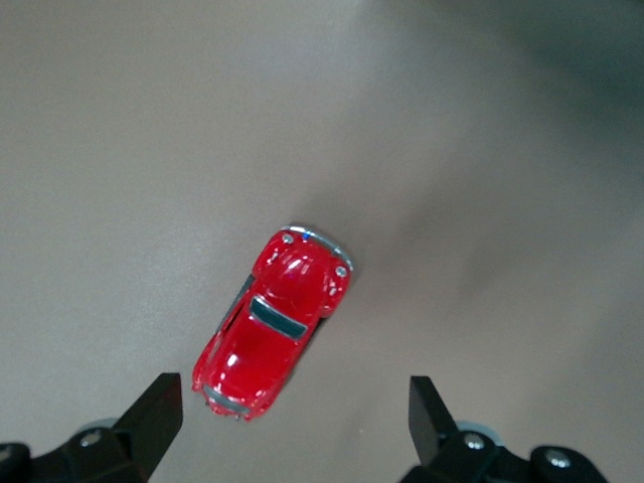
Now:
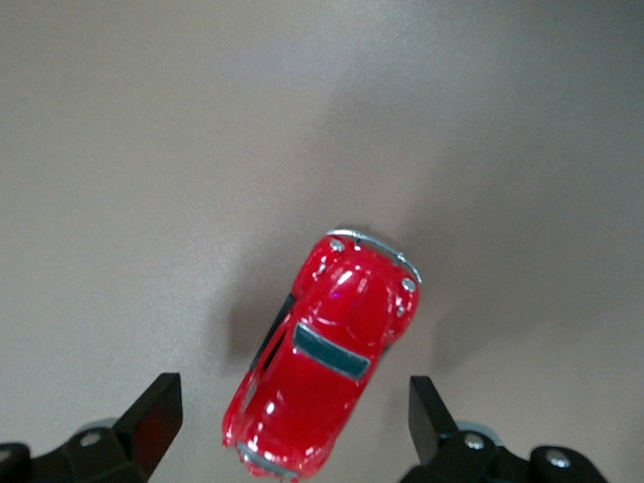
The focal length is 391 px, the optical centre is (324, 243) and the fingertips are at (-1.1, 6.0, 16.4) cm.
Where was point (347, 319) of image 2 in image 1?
[292, 295]
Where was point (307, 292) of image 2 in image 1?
[262, 273]
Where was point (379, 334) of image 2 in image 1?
[316, 307]
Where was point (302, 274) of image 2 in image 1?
[259, 259]
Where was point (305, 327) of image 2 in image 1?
[259, 300]
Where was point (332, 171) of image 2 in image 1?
[289, 179]
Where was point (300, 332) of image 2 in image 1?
[255, 304]
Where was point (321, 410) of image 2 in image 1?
[268, 362]
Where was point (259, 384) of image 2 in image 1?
[221, 343]
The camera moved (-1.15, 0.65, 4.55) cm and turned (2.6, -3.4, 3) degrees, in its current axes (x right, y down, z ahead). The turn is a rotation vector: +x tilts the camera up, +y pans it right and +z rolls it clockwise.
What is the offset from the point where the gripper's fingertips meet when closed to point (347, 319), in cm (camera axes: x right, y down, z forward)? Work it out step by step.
In image 1: (292, 295)
Lens distortion: small
Corrected for the turn = (292, 295) rotated by (-2.6, 3.4, -3) degrees = (318, 314)
Parallax in x = 318 - 347 = -29 px
Pixels from centre = 318 - 324 = -6 px
Depth = (focal length * move right - pixels from centre * move ahead) / parallax = (391 * (-1.15) - (-6) * 4.55) / (-29) = (-449.65 - (-27.3)) / (-29) = -422.35 / (-29) = 14.6 cm
Right of the camera = (x - centre x) * depth / focal length = (347 - 324) * 14.6 / 391 = 0.9 cm
Down from the camera = (y - centre y) * depth / focal length = (319 - 243) * 14.6 / 391 = 2.8 cm
From the fingertips = (right, down, depth) - fingertips = (0.9, 2.8, 14.6) - (-1.1, 6.0, 16.4) = (2.0, -3.2, -1.8) cm
Would the fingertips close on that exact spot? no
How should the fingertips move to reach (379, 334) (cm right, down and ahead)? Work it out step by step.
In image 1: (316, 307)
Lens distortion: small
Corrected for the turn = (316, 307) rotated by (-2.6, 3.4, -3) degrees = (343, 325)
Parallax in x = 343 - 379 = -36 px
Pixels from centre = 343 - 324 = 19 px
Depth = (focal length * move right - pixels from centre * move ahead) / parallax = (391 * (-1.15) - 19 * 4.55) / (-36) = (-449.65 - 86.45) / (-36) = -536.1 / (-36) = 14.9 cm
Right of the camera = (x - centre x) * depth / focal length = (379 - 324) * 14.9 / 391 = 2.1 cm
Down from the camera = (y - centre y) * depth / focal length = (334 - 243) * 14.9 / 391 = 3.5 cm
From the fingertips = (right, down, depth) - fingertips = (2.1, 3.5, 14.9) - (-1.1, 6.0, 16.4) = (3.2, -2.5, -1.5) cm
Would the fingertips close on that exact spot? no
